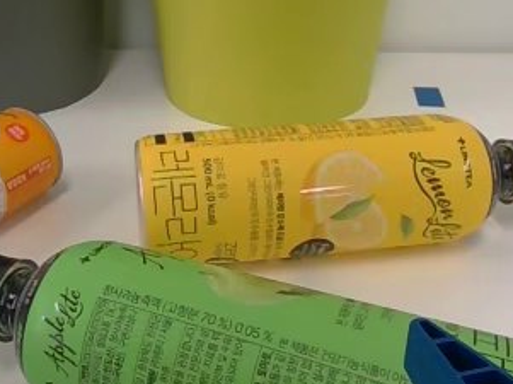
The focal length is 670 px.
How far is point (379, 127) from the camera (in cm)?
31.6
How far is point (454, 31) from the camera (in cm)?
58.8
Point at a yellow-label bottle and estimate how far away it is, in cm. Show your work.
Pixel: (384, 181)
Edge pixels: (346, 121), (355, 249)
Size in pixels = sqrt((355 - 346)^2 + (249 - 121)^2) = 128 px
Actual size: about 6.0 cm
Distance = focal length * actual size / size in pixels = 670 * 6.0 / 128 = 31.4 cm
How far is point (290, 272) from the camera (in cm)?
32.2
